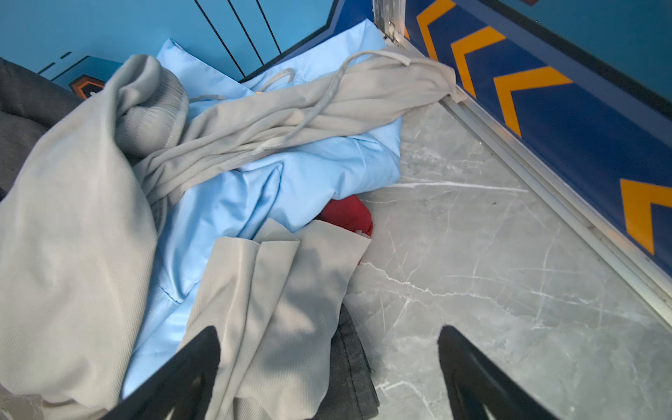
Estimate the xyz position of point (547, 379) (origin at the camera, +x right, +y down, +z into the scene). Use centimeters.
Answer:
(17.8, 13.5, 19.2)

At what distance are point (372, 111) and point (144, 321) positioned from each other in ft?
0.939

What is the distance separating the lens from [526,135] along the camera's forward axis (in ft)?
0.987

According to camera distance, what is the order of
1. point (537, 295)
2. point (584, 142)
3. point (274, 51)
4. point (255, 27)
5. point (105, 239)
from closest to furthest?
point (105, 239)
point (537, 295)
point (584, 142)
point (255, 27)
point (274, 51)

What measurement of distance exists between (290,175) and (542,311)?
251 mm

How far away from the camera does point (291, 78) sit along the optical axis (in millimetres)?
385

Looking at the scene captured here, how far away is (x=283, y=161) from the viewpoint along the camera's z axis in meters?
0.225

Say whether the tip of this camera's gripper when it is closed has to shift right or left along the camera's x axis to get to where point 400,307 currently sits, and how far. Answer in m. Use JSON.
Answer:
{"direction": "right", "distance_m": 0.074}

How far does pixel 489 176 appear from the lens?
0.260m

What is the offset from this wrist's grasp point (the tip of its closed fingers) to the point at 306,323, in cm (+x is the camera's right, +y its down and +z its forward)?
(-1.6, 3.8, 9.0)

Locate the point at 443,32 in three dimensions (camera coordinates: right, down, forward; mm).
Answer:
(169, -235, 346)

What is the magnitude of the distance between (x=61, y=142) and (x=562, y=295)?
1.380 feet

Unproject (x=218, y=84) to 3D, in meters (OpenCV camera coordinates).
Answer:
(-0.159, -0.159, 0.340)

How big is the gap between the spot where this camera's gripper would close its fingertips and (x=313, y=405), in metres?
0.099

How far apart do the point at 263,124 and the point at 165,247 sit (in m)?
0.132

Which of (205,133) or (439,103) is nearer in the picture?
(205,133)

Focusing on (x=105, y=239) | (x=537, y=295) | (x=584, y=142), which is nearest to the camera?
(x=105, y=239)

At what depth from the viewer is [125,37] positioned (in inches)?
11.98

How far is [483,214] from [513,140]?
13.9cm

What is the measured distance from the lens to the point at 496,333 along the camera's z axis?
0.210 meters

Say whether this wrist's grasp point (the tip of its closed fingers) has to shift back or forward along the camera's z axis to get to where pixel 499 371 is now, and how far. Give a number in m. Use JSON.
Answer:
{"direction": "back", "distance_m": 0.026}

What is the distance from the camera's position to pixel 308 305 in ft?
0.642

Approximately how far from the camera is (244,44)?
0.372 m

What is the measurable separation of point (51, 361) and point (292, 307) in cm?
16.8

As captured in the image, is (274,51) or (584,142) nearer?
(584,142)

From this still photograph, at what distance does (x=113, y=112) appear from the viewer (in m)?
0.169

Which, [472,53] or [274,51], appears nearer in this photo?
[472,53]
